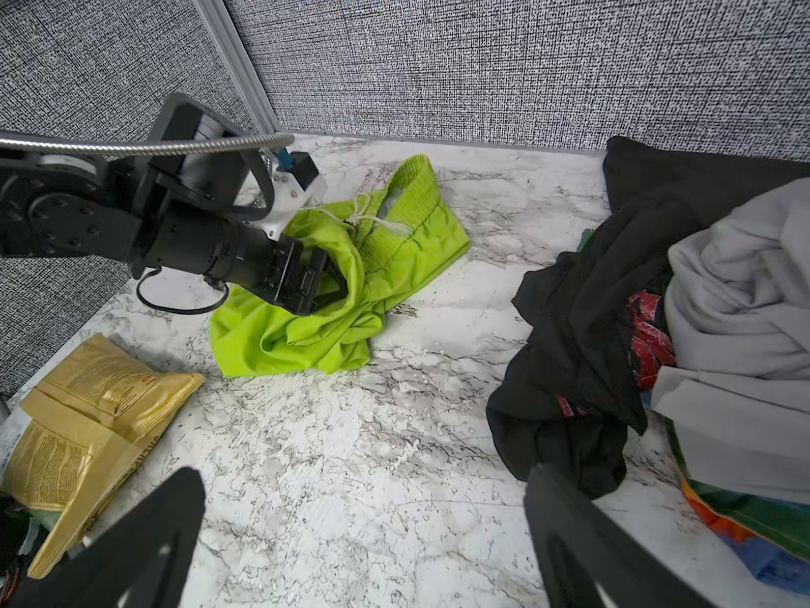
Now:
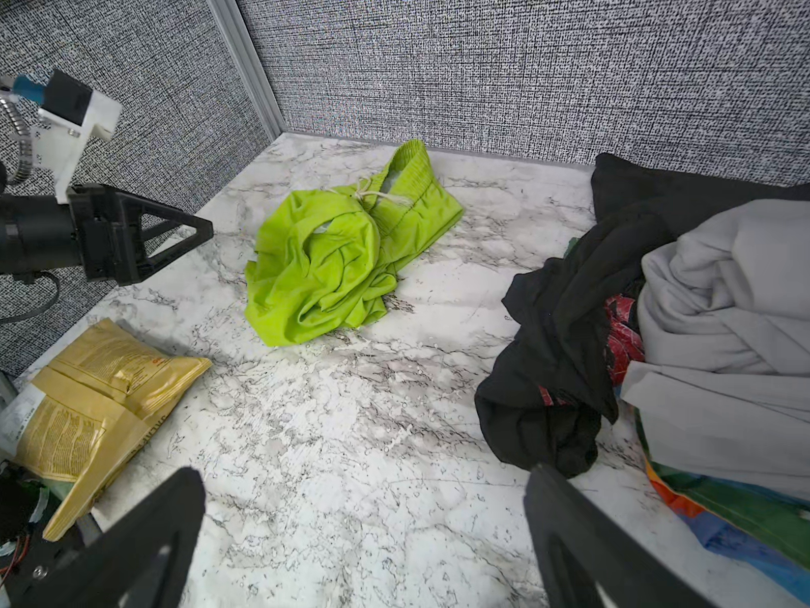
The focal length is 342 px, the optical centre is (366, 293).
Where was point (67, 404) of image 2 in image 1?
[54, 428]
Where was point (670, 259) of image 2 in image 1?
[702, 250]
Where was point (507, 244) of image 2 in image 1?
[515, 238]
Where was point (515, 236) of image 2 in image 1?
[522, 229]
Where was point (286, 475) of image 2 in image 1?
[285, 498]
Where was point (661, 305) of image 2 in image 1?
[694, 302]
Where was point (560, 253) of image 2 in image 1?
[574, 247]
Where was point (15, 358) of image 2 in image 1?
[8, 377]
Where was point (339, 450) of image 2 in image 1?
[341, 470]
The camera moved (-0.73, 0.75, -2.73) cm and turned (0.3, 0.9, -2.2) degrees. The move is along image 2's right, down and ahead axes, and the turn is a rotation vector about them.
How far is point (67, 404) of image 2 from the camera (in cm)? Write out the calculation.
In image 1: (54, 428)
Lens distortion: small
Corrected for the turn = (54, 428) rotated by (-0.3, -0.9, 2.2) degrees = (38, 420)
Parallax in x = 38 - 67 = -29 px
Pixels from centre = 38 - 366 = -328 px
Depth = (focal length × move right - pixels from centre × move ahead) / parallax = (342 × (-0.73) - (-328) × (-2.73)) / (-29) = (-249.66 - 895.44) / (-29) = -1145.1 / (-29) = 39.5 cm
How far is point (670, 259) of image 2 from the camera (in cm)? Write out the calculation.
In image 1: (702, 250)
Lens distortion: small
Corrected for the turn = (702, 250) rotated by (-0.3, -0.9, 2.2) degrees = (693, 265)
Parallax in x = 693 - 670 = 23 px
Pixels from centre = 693 - 366 = 327 px
Depth = (focal length × move right - pixels from centre × move ahead) / parallax = (342 × (-0.73) - 327 × (-2.73)) / 23 = (-249.66 - (-892.71)) / 23 = 643.05 / 23 = 28.0 cm
